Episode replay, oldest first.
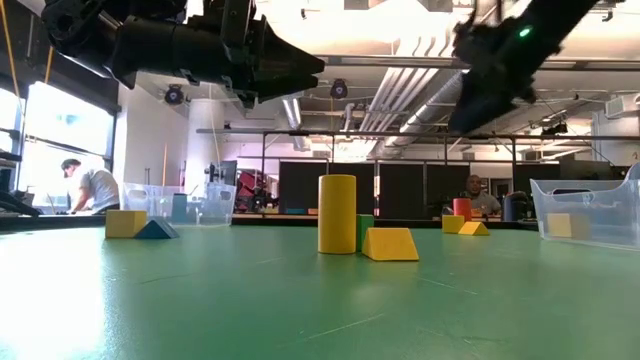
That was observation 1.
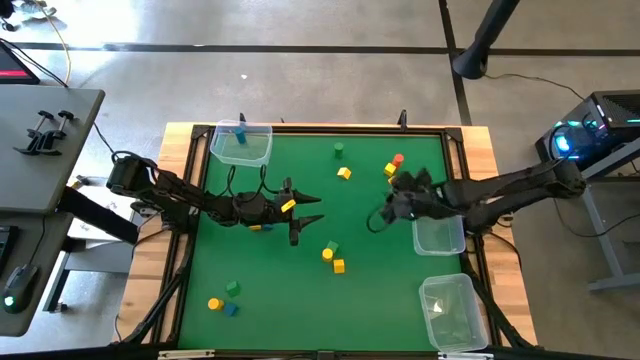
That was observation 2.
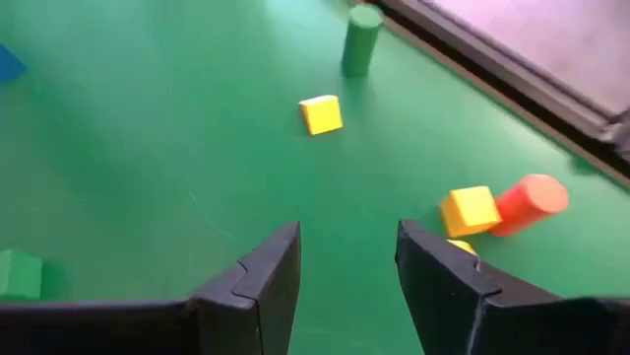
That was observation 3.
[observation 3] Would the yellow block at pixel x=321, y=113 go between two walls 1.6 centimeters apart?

no

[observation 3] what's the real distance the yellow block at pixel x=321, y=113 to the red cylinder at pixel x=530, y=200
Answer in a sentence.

The estimated distance from the red cylinder at pixel x=530, y=200 to the yellow block at pixel x=321, y=113 is 17.5 centimeters.

